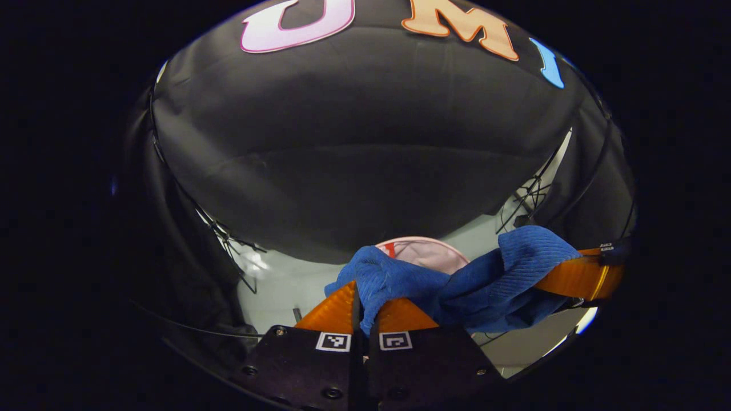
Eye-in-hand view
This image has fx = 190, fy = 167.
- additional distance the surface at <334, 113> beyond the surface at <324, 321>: 0.226 metres
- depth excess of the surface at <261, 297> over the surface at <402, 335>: 0.566 metres
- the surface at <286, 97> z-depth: 0.269 metres
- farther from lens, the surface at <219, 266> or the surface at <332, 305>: The surface at <219, 266>
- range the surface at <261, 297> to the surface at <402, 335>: 0.844 metres
